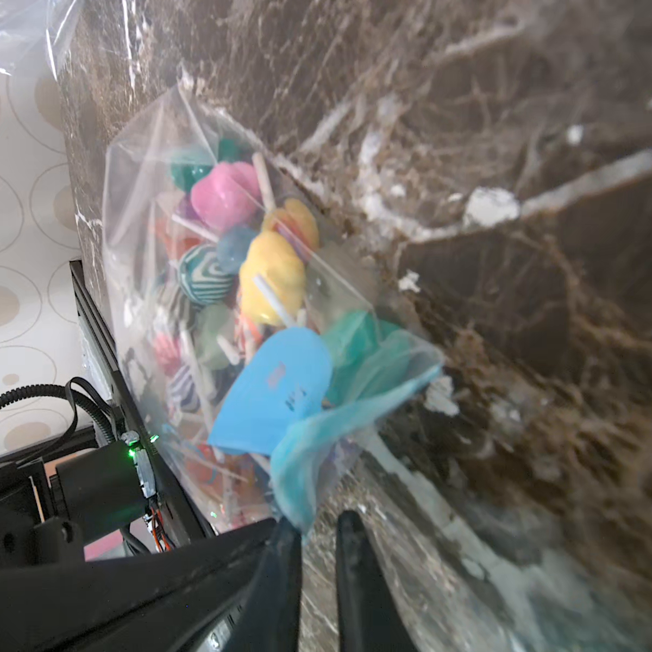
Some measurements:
Operator: In this wrist-cam shot, is the ziploc bag @ (199, 290) on the left or the right side of the fingers? Reply in plain English.
Robot: Looks like left.
Operator: How much does the wrist need to advance for the fingertips to be even with the ziploc bag @ (199, 290)? Reply in plain English.
Robot: Roughly 5.6 centimetres.
